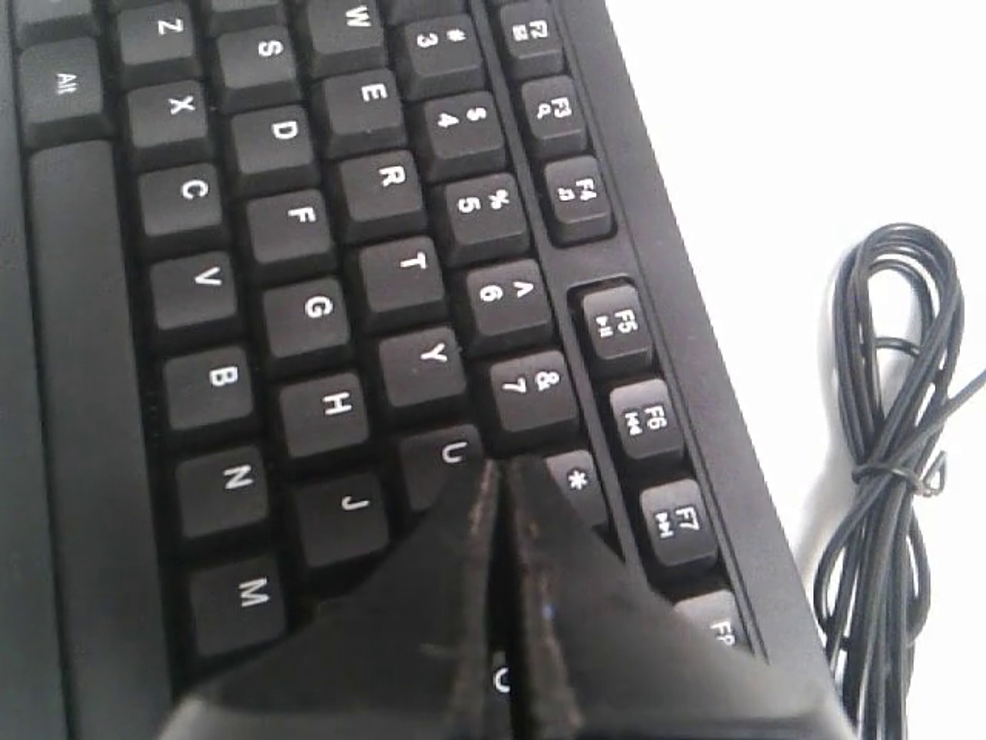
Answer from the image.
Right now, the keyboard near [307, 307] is 5.9 centimetres from the gripper tips.
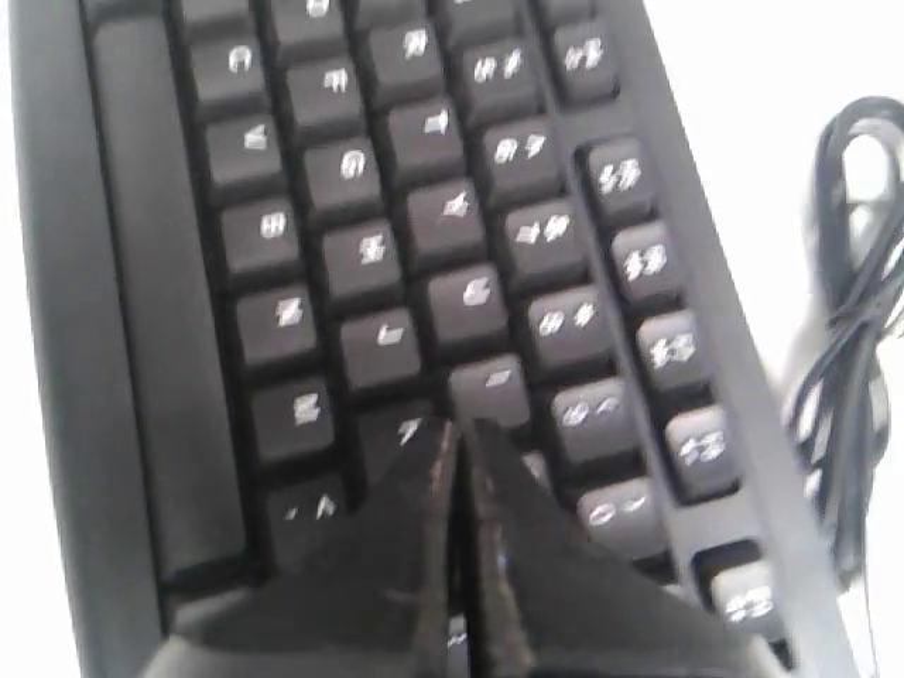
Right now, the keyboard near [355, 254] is 5.5 centimetres from the gripper tips.
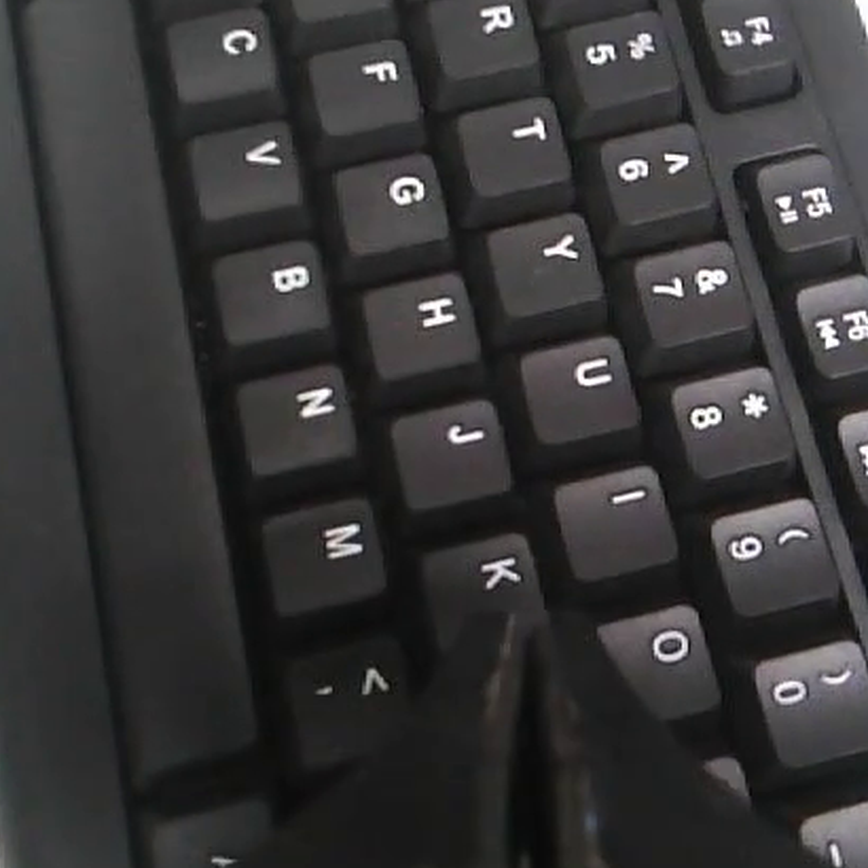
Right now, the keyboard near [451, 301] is 6.1 centimetres from the gripper tips.
